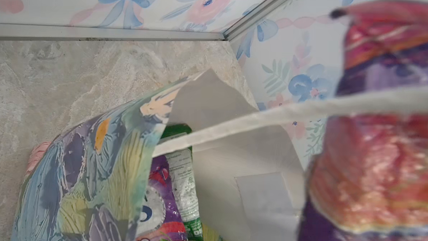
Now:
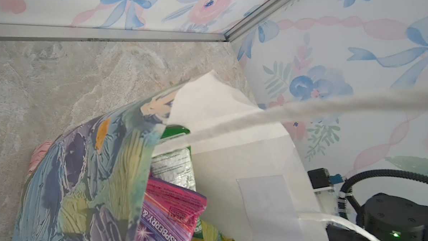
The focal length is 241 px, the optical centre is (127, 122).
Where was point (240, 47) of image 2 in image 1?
[239, 46]
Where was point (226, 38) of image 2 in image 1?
[225, 37]
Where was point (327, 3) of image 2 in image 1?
[326, 1]
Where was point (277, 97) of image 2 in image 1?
[276, 96]
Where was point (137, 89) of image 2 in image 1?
[136, 89]
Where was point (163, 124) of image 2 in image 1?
moved
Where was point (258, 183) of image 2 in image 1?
[256, 183]
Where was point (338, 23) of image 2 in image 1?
[337, 22]
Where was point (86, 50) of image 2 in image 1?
[84, 50]
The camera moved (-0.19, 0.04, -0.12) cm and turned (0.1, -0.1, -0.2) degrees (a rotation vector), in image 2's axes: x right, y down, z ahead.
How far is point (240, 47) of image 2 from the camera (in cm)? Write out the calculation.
Same point in image 1: (239, 46)
Lens distortion: small, but non-square pixels can throw off triangulation
Depth by eye ≈ 83.8 cm
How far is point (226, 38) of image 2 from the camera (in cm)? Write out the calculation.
Same point in image 1: (225, 37)
Lens distortion: small, but non-square pixels can throw off triangulation
Depth by eye ≈ 84.2 cm
